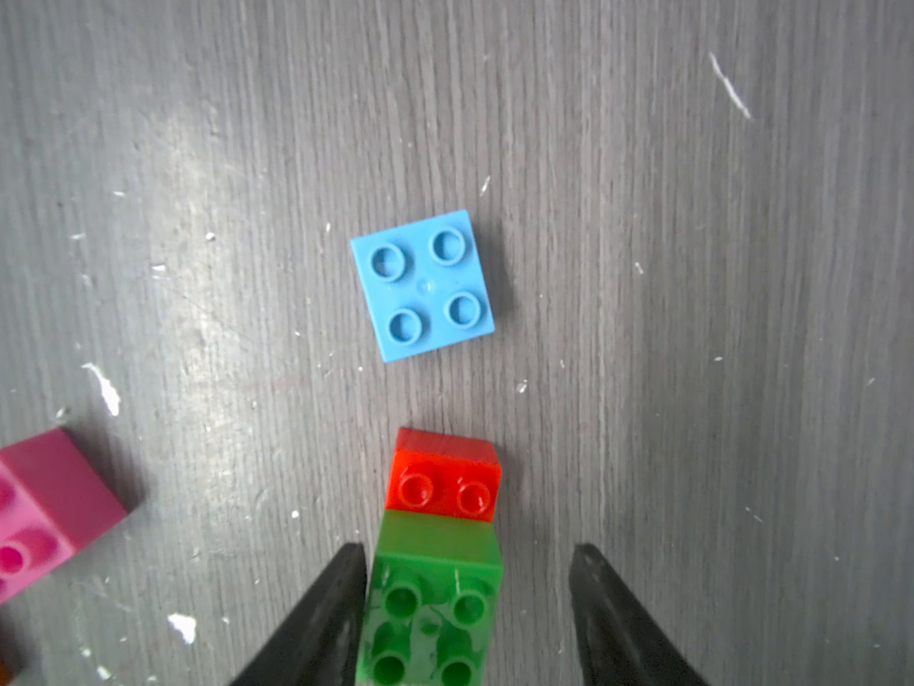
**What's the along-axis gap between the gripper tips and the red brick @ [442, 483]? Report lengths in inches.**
0.6 in

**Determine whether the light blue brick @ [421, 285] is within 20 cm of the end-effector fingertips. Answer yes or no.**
yes

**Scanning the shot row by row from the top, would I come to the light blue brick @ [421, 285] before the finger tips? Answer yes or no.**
yes

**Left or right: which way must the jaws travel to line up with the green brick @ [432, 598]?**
left

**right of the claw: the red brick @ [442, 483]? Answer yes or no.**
no

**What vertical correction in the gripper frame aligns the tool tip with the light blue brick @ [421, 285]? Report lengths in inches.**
2.1 in up

